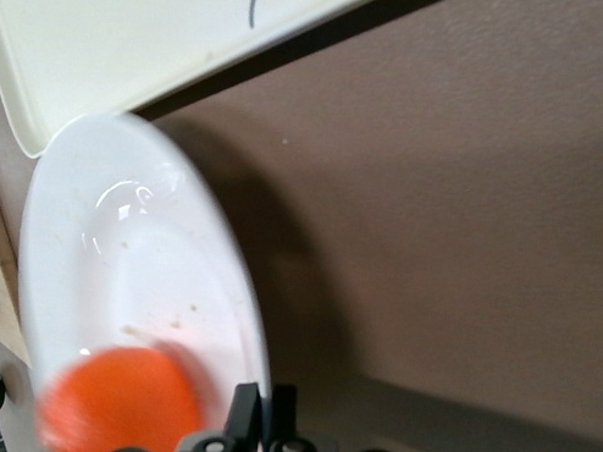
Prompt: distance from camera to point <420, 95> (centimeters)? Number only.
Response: 12.1

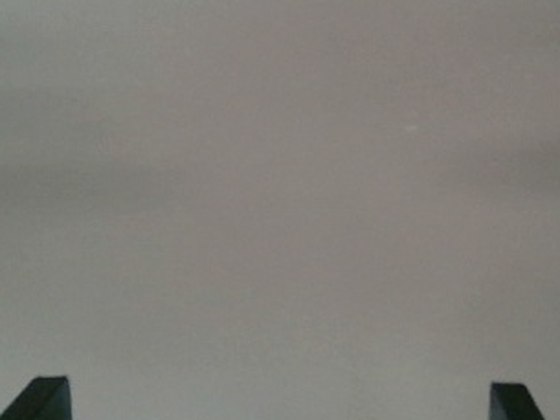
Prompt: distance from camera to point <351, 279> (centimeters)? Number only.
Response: 54.7

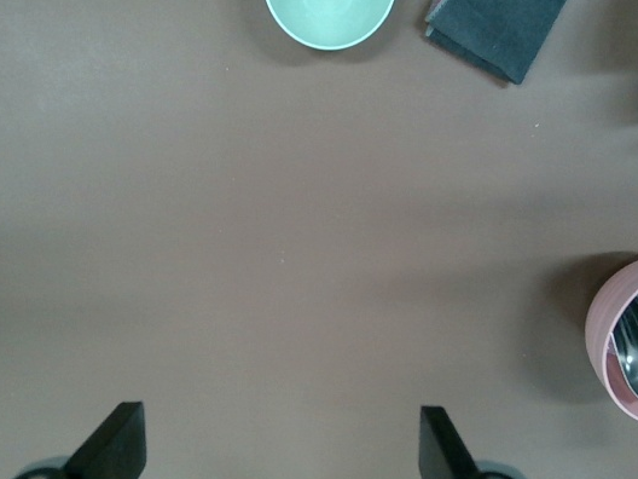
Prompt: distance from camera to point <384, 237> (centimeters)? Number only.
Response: 53.2

